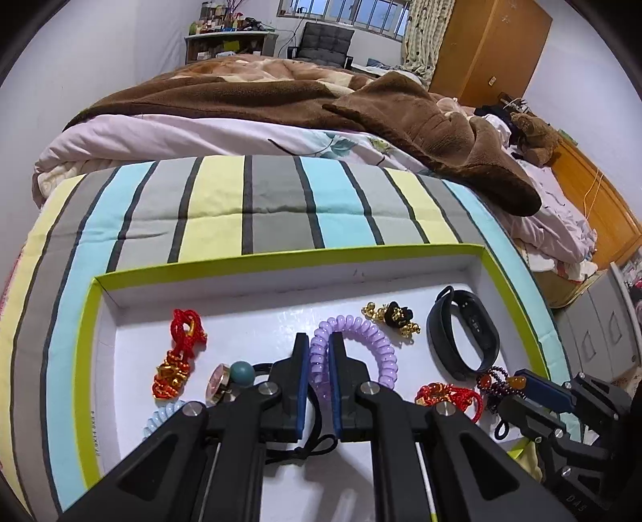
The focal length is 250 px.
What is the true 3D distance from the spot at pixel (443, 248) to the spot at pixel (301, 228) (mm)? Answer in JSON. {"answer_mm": 108}
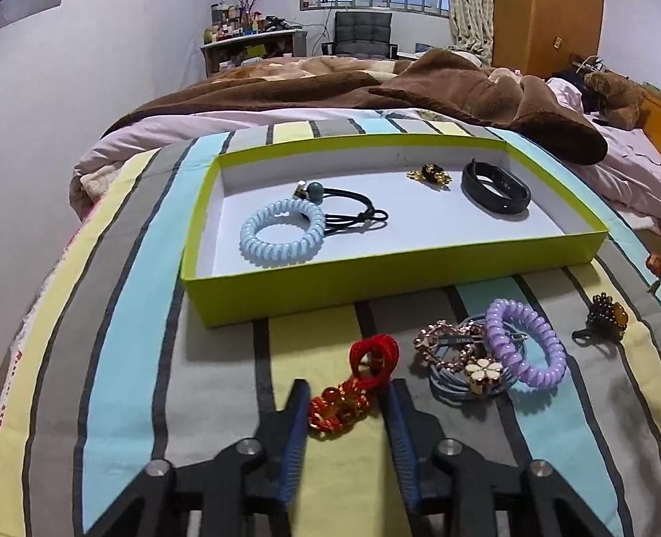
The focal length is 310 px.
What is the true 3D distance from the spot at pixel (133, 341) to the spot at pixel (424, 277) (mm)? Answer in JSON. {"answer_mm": 163}
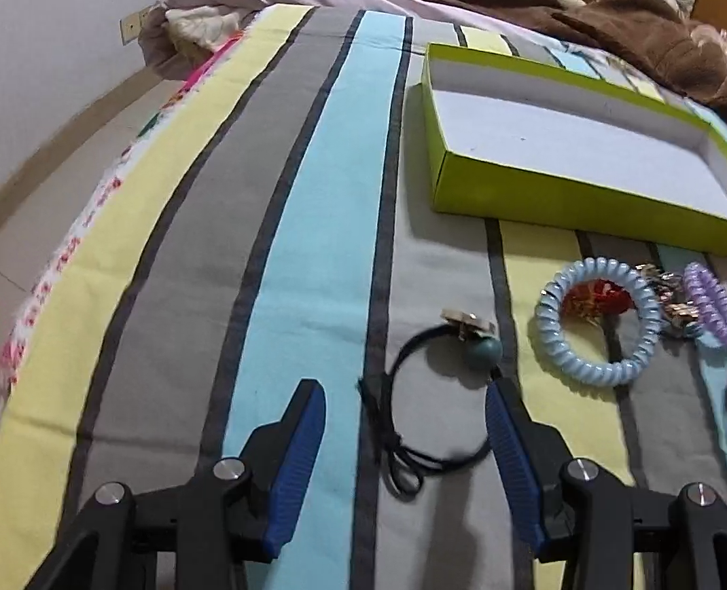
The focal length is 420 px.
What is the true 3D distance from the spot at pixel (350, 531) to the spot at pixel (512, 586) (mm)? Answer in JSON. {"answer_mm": 56}
